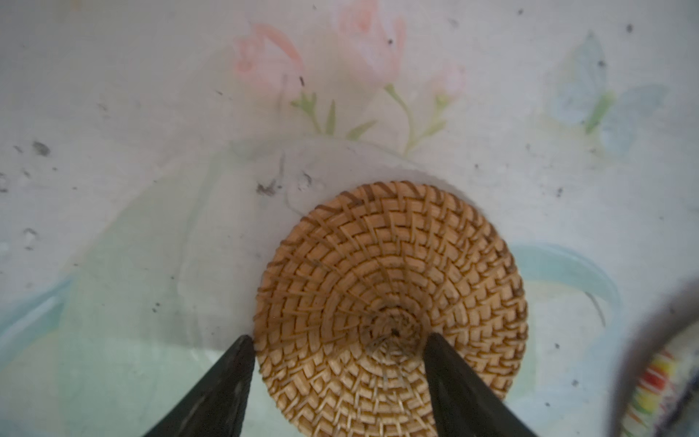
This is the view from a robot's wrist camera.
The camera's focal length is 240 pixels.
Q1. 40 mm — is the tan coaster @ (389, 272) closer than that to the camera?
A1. Nope.

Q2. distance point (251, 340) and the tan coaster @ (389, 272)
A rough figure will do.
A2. 58 mm.

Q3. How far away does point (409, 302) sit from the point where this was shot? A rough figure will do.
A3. 93 mm.

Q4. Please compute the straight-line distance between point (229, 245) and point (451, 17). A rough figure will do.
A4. 114 mm.

